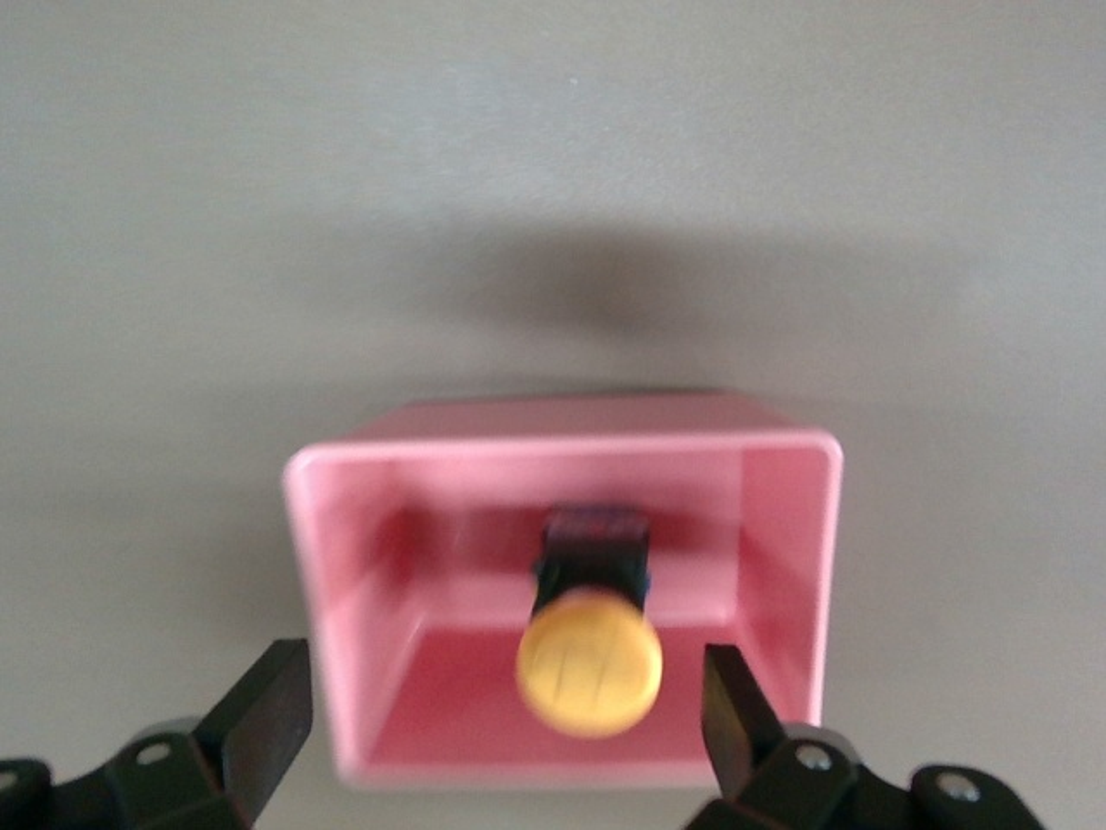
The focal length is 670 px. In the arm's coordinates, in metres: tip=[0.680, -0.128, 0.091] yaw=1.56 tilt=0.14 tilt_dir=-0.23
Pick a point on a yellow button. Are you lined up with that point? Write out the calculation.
Yellow button: at (590, 661)
Where the gripper would land: (530, 538)
Error right in the picture: about 0.019 m
Error up in the picture: about -0.009 m
Picture right, in the arm's axes = (cos(yaw), sin(yaw)) = (cos(1.56), sin(1.56)) = (0.011, 1.000)
Picture up, in the arm's axes = (-sin(yaw), cos(yaw)) = (-1.000, 0.011)
Move = error right * picture right + error up * picture up = 0.019 * (0.011, 1.000) + (-0.009) * (-1.000, 0.011) = (0.009, 0.019) m
Target = tip + move = (0.680, -0.128) + (0.009, 0.019) = (0.689, -0.109) m
Distance to move = sqrt(0.009^2 + 0.019^2) = 0.021 m
Lined up (within 0.02 m)? 0.021 >= 0.02, so no
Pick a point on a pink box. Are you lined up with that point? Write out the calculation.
Pink box: at (417, 510)
Where the gripper would land: (530, 538)
Error right in the picture: about -0.045 m
Error up in the picture: about 0.001 m
Picture right, in the arm's axes = (cos(yaw), sin(yaw)) = (cos(1.56), sin(1.56)) = (0.011, 1.000)
Picture up, in the arm's axes = (-sin(yaw), cos(yaw)) = (-1.000, 0.011)
Move = error right * picture right + error up * picture up = -0.045 * (0.011, 1.000) + 0.001 * (-1.000, 0.011) = (-0.001, -0.045) m
Target = tip + move = (0.680, -0.128) + (-0.001, -0.045) = (0.679, -0.173) m
Distance to move = sqrt((-0.001)^2 + (-0.045)^2) = 0.045 m
Lined up (within 0.02 m)? 0.045 >= 0.02, so no
